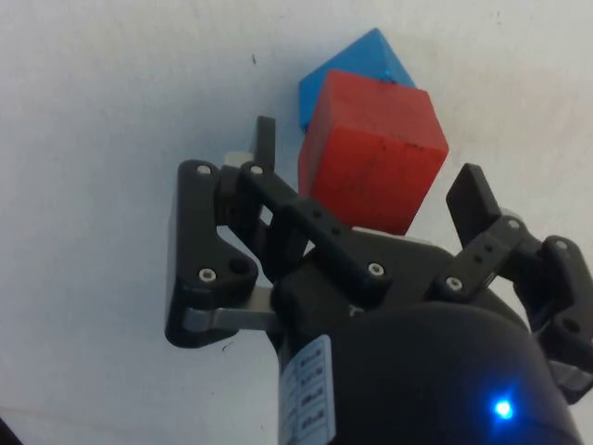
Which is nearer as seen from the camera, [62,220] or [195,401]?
[62,220]

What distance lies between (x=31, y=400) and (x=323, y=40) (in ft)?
1.366

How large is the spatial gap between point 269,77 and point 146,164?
0.311 ft

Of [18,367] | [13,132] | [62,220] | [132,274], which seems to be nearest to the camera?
[13,132]

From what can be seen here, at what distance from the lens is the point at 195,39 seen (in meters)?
0.293

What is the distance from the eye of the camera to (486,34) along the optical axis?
29.4 cm

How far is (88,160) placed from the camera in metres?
0.342

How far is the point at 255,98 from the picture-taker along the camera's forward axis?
0.316m

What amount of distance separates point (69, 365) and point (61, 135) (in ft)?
0.752

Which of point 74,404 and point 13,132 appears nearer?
point 13,132

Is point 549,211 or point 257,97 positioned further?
point 549,211

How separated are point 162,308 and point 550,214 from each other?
0.285 m

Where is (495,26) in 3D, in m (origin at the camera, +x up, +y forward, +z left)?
(0.106, 0.291, -0.101)

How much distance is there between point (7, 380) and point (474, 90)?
44.1 centimetres

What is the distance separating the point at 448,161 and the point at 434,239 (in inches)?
2.50

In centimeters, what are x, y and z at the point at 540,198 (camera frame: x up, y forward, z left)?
(2.2, 36.6, -15.6)

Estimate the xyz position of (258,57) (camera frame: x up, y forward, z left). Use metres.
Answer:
(0.093, 0.301, 0.021)

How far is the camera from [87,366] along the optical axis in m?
0.478

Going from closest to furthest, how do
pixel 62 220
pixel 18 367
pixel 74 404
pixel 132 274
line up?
1. pixel 62 220
2. pixel 132 274
3. pixel 18 367
4. pixel 74 404

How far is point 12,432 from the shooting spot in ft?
1.788

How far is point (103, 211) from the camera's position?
368mm

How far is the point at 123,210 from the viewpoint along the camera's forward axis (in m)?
0.368

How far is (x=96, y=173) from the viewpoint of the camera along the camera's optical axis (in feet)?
1.143
